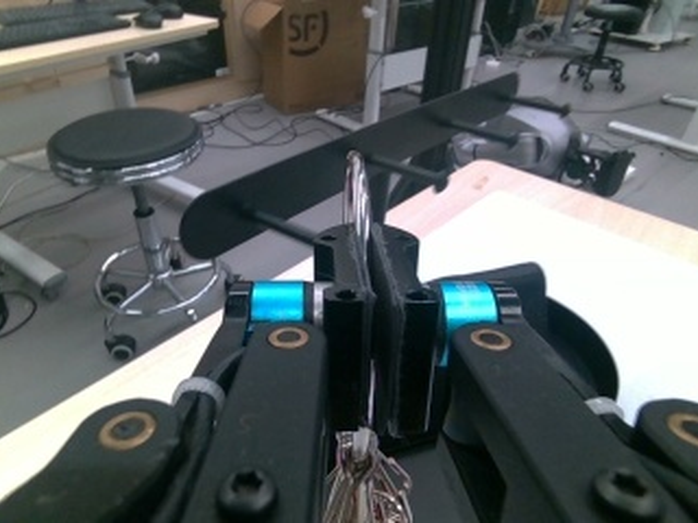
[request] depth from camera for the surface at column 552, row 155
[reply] About 6.1 feet.
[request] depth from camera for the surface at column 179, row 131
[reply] About 3.2 feet.
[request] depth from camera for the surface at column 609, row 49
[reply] About 13.2 feet.
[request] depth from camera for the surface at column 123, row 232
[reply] About 5.2 feet.
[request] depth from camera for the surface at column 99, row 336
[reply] About 4.0 feet.
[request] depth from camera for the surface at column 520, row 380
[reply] About 0.2 feet.
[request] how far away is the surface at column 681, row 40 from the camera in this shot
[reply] Roughly 14.3 feet from the viewpoint.
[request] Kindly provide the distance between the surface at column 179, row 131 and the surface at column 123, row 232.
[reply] Just about 2.5 feet.
